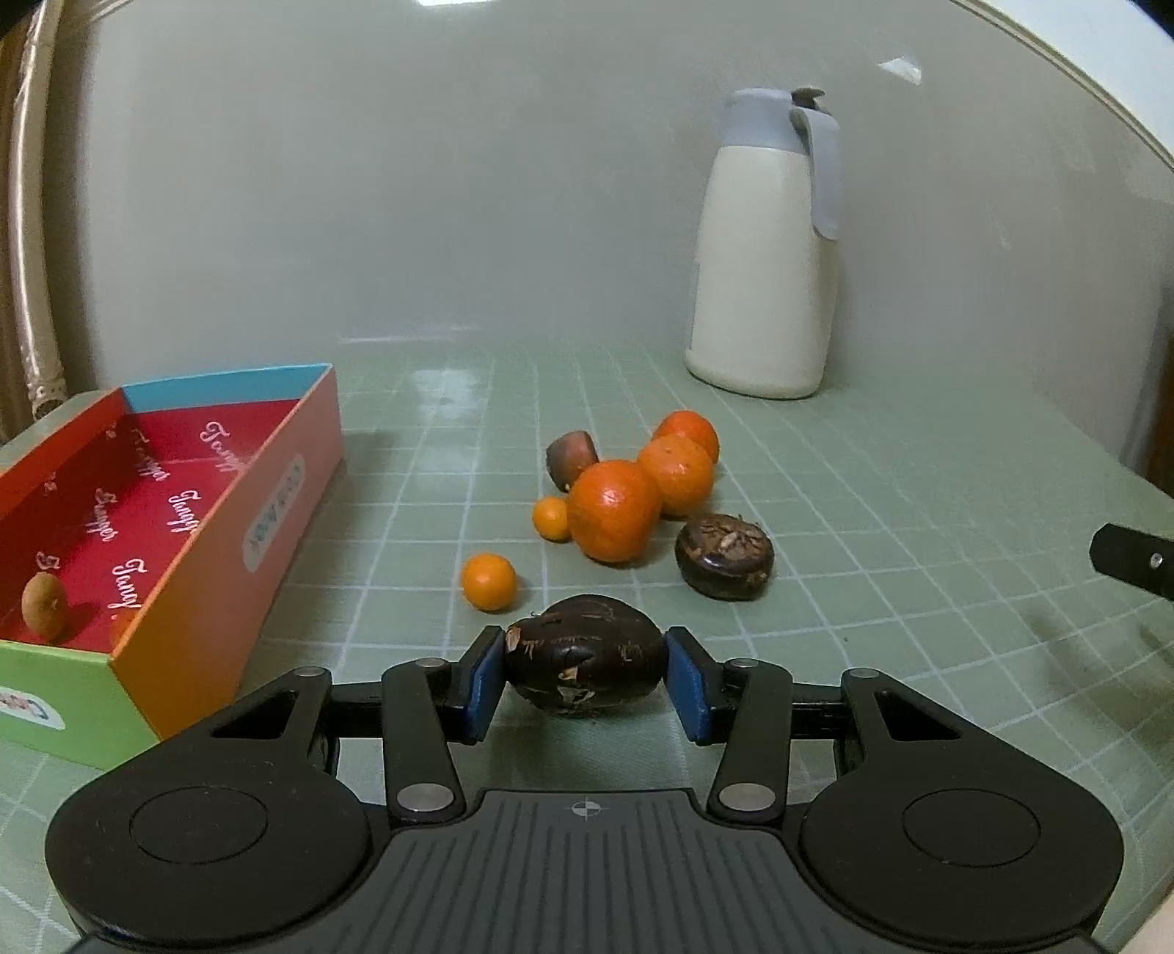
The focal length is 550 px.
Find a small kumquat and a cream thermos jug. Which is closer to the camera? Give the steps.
Small kumquat: pixel (489, 582), depth ≈ 19.7 cm
Cream thermos jug: pixel (767, 250), depth ≈ 37.6 cm
Comparison: 19.7 < 37.6
Closer: small kumquat
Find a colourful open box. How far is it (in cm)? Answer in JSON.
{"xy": [169, 514], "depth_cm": 24.1}
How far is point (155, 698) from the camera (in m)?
0.10
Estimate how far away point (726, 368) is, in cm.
43.6
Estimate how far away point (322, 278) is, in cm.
48.0
